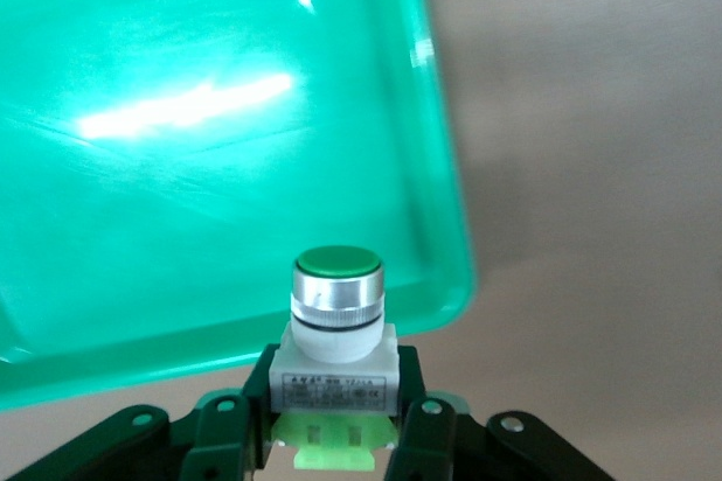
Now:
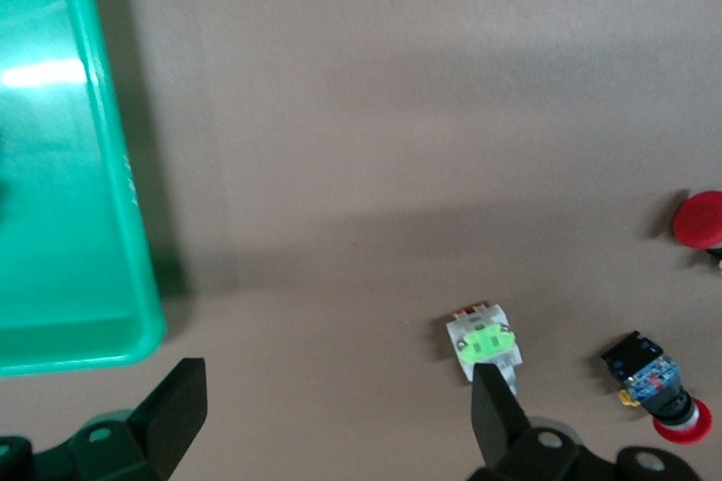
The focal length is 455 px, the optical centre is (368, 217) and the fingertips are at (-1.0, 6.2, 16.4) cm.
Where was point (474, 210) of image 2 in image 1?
out of view
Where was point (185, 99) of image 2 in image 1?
[476, 39]
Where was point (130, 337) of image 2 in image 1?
[435, 296]
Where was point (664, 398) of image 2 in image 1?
out of view
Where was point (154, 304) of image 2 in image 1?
[469, 254]
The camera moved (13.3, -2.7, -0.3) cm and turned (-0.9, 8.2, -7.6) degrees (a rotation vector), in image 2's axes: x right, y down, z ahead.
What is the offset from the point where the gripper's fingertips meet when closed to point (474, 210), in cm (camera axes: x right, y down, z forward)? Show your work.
Match in image 1: out of view, so can't triangulate
Depth ≈ 28.6 cm
Right of the camera = (x − centre x) × depth ÷ focal length = (474 − 368) × 28.6 ÷ 455 = 6.7 cm
Down from the camera = (y − centre y) × depth ÷ focal length = (210 − 217) × 28.6 ÷ 455 = -0.4 cm
Offset = (right, down, depth) − fingertips = (6.7, -0.4, 28.6) − (-1.0, 6.2, 16.4) = (7.7, -6.6, 12.2) cm
Between the fingers? no
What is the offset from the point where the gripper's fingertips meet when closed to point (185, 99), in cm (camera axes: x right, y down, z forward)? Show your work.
Match in image 1: (476, 39)
Lens distortion: small
Corrected for the turn = (476, 39) rotated by (0.9, -8.2, 7.6) degrees = (432, 47)
Disparity in x = 432 − 185 = 247 px
Pixels from centre = 432 − 368 = 64 px
Depth = (focal length × move right − pixels from centre × move ahead) ÷ disparity = (455 × 13.3 − 64 × (-0.3)) ÷ 247 = (6051.5 − (-19.2)) ÷ 247 = 6070.7 ÷ 247 = 24.6 cm
Right of the camera = (x − centre x) × depth ÷ focal length = (185 − 368) × 24.6 ÷ 455 = -9.9 cm
Down from the camera = (y − centre y) × depth ÷ focal length = (99 − 217) × 24.6 ÷ 455 = -6.4 cm
Offset = (right, down, depth) − fingertips = (-9.9, -6.4, 24.6) − (-1.0, 6.2, 16.4) = (-8.9, -12.6, 8.2) cm
Between the fingers? no
